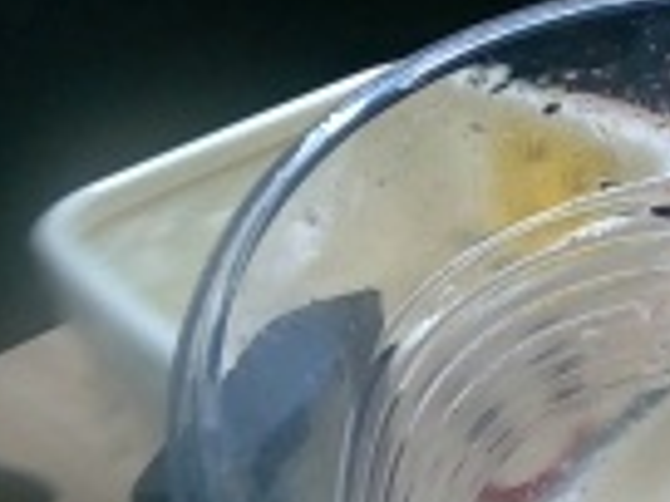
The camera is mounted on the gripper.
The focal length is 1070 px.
**Question:** Is the point at (150, 184) nearer than 17 centimeters to the camera or not? Reply YES or NO.
**Answer:** NO.

**Question:** Using depth, how far is the point at (135, 243) from the point at (110, 248) (cm)? Just the number.
**Answer:** 0.9

**Question:** Quick one: depth of the point at (268, 76) (cm)? Just the number.
**Answer:** 142.3

**Question:** Need depth of the point at (110, 248) from the camera. In cm, please. Just the number.
**Answer:** 36.1

**Question:** I'd like the distance from the camera to the point at (189, 81). In cm, please. Just the number.
**Answer:** 136.2

**Question:** Which is the far one, the point at (7, 159) or the point at (135, 243)?
**Answer:** point at (7, 159)

